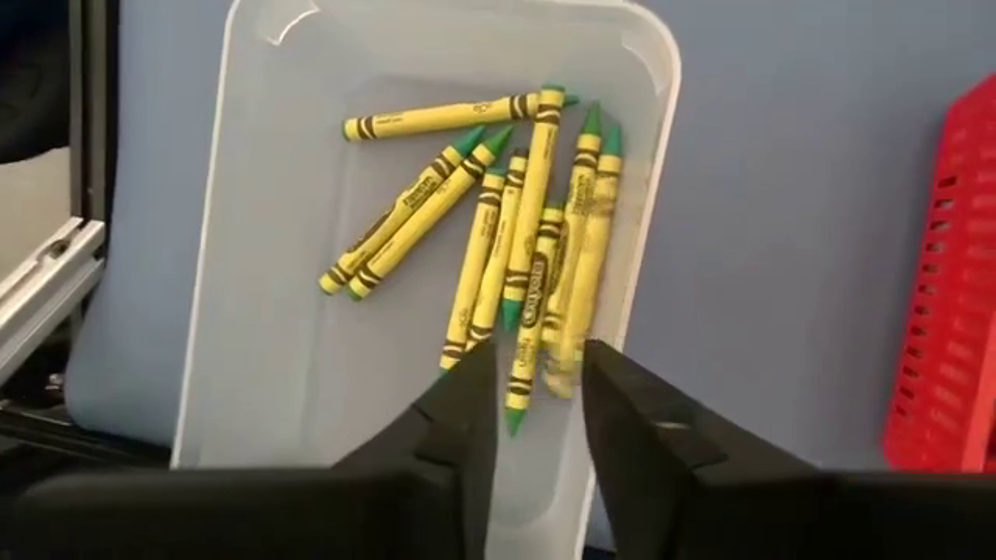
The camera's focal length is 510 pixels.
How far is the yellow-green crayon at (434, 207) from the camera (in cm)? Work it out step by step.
True size ~ 9.0 cm
Edges: (350, 295), (511, 128)
Size in pixels = sqrt((511 - 350)**2 + (295 - 128)**2) = 232 px
Distance = focal length * true size / size in pixels = 510 * 9.0 / 232 = 19.8 cm
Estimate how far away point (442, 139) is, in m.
0.197
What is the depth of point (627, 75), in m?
0.183
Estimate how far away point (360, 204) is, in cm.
20.7
